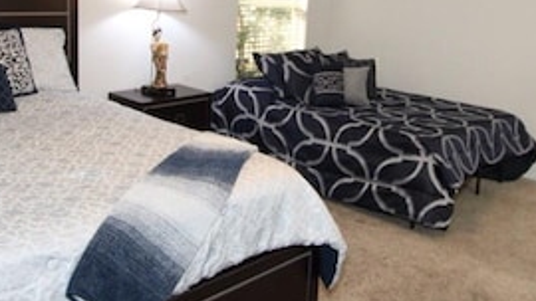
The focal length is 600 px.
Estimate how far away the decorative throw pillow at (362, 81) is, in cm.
485.9
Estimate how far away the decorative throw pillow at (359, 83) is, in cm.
464.1
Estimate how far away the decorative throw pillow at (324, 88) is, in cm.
452.3
